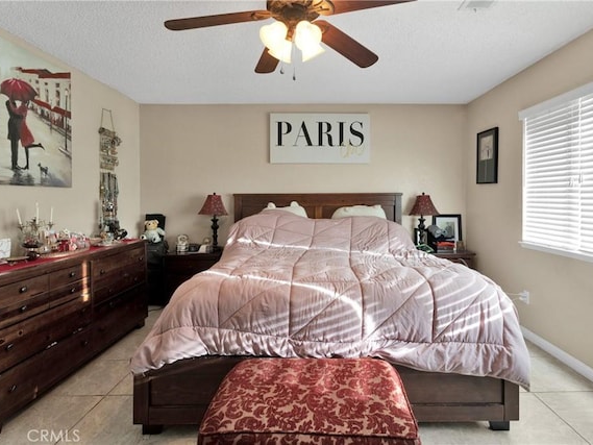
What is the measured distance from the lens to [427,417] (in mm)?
1793

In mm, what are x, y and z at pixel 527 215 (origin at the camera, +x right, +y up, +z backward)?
(2077, 65, -3069)

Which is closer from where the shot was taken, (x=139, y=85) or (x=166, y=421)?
(x=166, y=421)

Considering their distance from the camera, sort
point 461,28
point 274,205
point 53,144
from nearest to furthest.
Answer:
point 461,28 → point 53,144 → point 274,205

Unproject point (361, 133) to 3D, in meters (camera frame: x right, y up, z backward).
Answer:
(0.78, 1.06, -4.13)

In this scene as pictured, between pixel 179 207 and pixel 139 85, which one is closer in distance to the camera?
pixel 139 85

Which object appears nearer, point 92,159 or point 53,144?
point 53,144

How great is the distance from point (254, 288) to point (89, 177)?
2.37 m

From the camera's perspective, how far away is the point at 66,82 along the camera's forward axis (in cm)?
294

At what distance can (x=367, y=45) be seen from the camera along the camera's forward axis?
2.62 meters

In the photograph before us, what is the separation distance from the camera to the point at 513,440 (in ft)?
5.76

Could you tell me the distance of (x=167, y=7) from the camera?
2.15m

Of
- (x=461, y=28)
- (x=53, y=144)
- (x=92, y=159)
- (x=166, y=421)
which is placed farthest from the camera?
(x=92, y=159)

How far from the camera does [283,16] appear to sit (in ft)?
5.52

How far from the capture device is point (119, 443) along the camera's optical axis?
1.77 metres

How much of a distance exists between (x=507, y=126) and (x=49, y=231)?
4.07 metres

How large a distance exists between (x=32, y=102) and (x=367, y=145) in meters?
3.20

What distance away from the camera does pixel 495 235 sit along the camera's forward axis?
11.7 ft

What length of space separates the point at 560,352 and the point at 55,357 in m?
3.60

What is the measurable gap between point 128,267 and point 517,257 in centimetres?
360

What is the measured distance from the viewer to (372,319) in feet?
5.89

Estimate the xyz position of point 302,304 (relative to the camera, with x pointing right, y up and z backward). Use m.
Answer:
(0.03, -0.43, -1.80)

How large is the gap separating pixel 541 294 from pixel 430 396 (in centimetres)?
177
